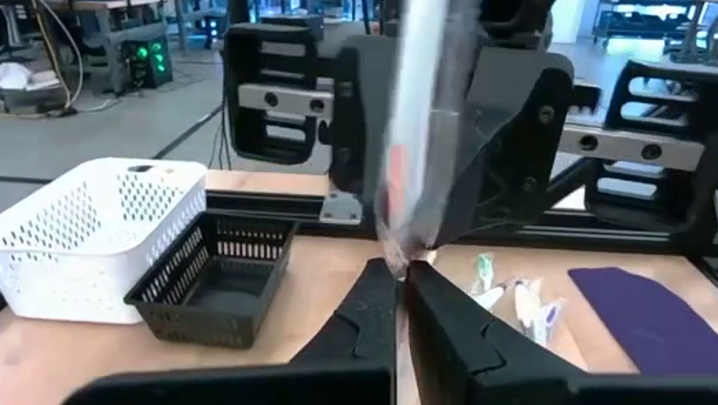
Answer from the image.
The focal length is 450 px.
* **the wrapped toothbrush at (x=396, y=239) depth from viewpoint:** 4.0 in.
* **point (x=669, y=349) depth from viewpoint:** 15.0 in.
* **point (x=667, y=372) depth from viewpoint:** 14.2 in.
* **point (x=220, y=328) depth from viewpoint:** 14.2 in.
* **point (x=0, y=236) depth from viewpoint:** 15.5 in.
